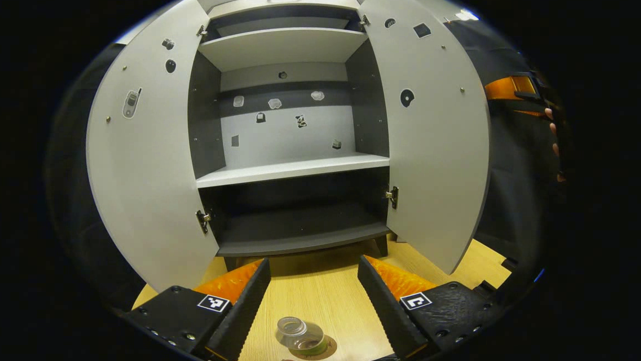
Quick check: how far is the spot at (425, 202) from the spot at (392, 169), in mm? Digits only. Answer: 129
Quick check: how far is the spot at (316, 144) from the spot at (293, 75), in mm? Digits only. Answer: 307
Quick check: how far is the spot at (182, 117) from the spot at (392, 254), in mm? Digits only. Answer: 694
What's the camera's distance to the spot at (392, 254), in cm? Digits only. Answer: 48.1
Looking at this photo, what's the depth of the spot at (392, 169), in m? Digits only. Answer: 0.386
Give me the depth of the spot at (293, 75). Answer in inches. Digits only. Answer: 20.8
